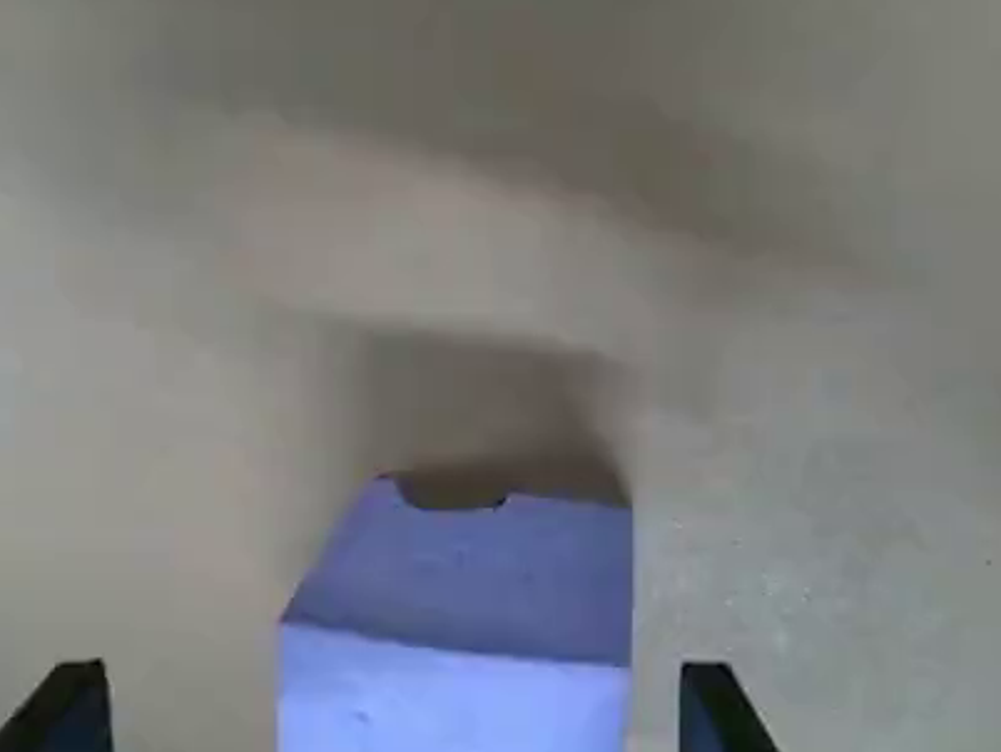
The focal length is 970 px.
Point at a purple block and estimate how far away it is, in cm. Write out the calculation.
Pixel: (456, 750)
Endpoints: (276, 694), (625, 703)
Size in pixels = sqrt((625 - 276)^2 + (703 - 694)^2) = 349 px
True size: about 5.3 cm
Distance = focal length * true size / size in pixels = 970 * 5.3 / 349 = 14.7 cm
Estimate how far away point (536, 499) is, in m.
0.206
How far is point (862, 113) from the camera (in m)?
0.177
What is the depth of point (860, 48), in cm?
17.4
